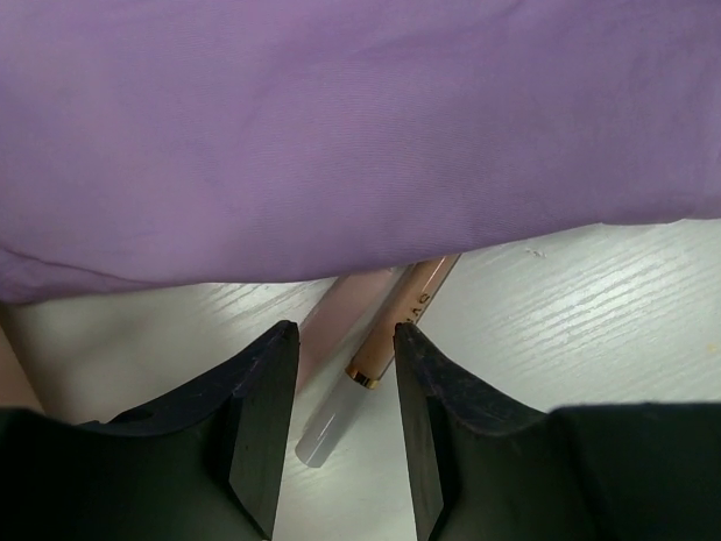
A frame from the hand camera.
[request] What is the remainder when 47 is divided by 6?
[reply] The remainder is 5, since 6 multiplied by 7 equals 42.
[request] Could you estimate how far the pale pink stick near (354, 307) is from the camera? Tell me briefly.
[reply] Close to 0.169 m.
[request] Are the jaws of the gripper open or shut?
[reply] The jaws of the gripper are open, with a gap between them.
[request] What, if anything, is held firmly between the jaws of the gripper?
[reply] Nothing appears to be gripped
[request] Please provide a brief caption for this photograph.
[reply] Gripper above slender objects beside purple fabric
